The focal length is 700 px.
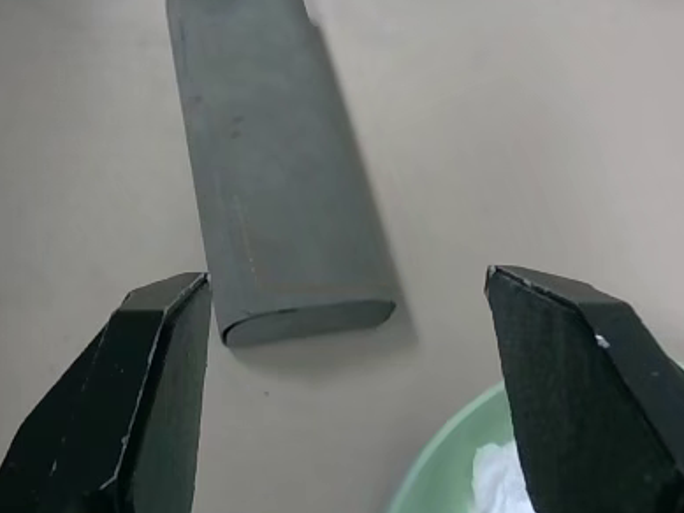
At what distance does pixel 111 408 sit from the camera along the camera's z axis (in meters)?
0.06

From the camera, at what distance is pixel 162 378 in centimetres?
6.3

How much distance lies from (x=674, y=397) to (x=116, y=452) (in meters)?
0.05

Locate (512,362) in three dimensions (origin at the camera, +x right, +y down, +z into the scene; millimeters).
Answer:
(21, 13, 89)

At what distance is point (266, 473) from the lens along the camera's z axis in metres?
0.14

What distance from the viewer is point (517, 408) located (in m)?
0.09

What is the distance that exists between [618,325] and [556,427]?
0.01m

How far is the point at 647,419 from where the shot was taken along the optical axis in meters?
0.06

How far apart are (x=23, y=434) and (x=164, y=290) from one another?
0.93 inches

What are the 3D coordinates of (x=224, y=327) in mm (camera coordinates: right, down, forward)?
(-29, 17, 167)

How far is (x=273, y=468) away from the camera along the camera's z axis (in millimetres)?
143

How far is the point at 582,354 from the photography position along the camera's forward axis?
70 millimetres

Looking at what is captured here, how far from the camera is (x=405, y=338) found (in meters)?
0.19

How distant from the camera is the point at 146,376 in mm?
61

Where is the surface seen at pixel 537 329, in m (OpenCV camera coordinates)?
(0.022, 0.008, 0.080)
